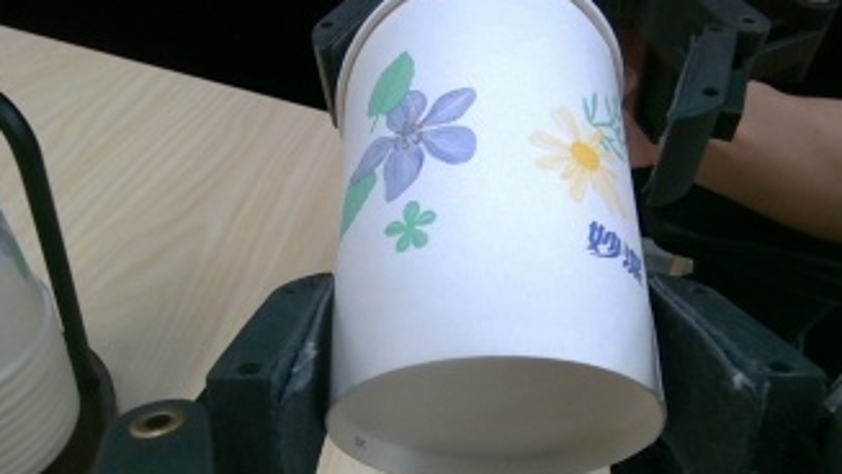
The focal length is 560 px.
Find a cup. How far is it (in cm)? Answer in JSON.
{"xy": [487, 227], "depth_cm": 7.2}
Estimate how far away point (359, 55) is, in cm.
10.3
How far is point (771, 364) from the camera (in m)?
0.064
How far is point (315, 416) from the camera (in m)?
0.078
